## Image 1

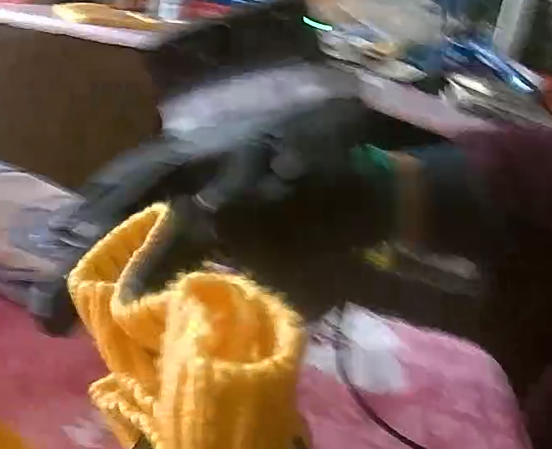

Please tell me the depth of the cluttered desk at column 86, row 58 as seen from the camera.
Estimated at 101.7 centimeters.
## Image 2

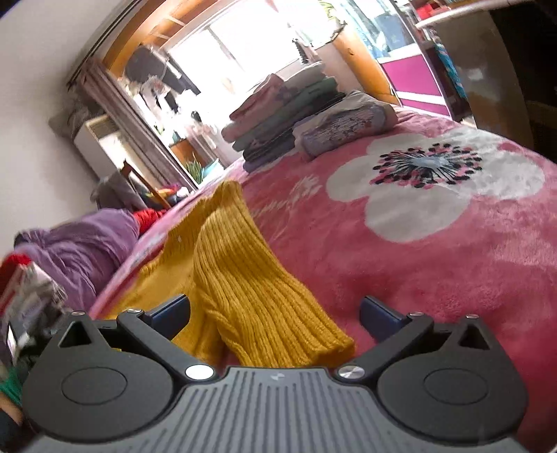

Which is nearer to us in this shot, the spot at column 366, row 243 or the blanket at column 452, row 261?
The blanket at column 452, row 261, I think.
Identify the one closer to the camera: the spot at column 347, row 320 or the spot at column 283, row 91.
The spot at column 347, row 320.
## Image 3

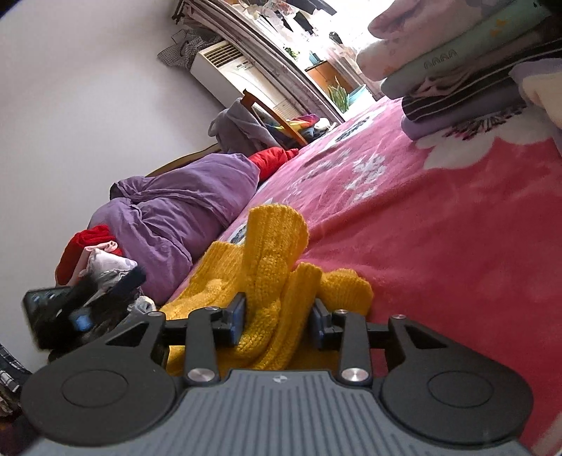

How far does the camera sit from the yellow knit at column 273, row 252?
Depth: 12.7 centimeters.
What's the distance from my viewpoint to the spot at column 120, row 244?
Roughly 68.0 centimeters from the viewpoint.
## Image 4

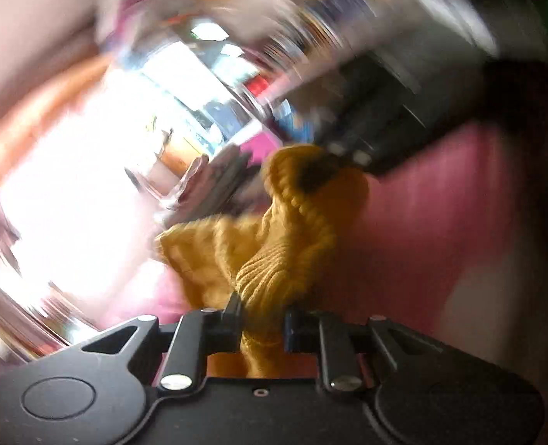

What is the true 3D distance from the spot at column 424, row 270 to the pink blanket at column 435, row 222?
roughly 6.2 centimeters
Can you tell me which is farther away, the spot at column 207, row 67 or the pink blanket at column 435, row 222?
The more distant is the spot at column 207, row 67.
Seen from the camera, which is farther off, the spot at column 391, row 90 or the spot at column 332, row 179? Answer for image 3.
The spot at column 332, row 179 is further.
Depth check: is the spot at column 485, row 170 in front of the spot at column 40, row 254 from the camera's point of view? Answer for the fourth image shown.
yes
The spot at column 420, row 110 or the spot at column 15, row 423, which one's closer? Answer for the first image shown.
The spot at column 15, row 423, I think.
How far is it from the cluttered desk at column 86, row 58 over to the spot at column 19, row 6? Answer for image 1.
Around 24.3 centimeters, point to point.
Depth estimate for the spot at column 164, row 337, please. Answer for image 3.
Looks like 7.8 centimeters.
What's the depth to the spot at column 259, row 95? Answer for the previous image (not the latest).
Roughly 187.6 centimeters from the viewpoint.
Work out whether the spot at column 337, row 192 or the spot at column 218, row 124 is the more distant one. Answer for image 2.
Farther: the spot at column 218, row 124
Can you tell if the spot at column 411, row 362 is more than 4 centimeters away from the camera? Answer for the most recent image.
yes
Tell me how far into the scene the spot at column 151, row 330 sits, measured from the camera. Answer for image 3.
The camera is 7.2 centimeters from the spot at column 151, row 330.
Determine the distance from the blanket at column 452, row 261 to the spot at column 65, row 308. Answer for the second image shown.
About 78.9 centimeters.
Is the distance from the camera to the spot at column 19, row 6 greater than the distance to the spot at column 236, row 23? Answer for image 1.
yes
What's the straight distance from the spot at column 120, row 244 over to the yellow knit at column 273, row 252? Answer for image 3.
The distance is about 72.7 centimeters.
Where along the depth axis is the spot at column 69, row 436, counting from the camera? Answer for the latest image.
Its depth is about 3.3 centimeters.
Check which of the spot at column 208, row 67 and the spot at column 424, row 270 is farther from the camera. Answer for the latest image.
The spot at column 208, row 67 is more distant.
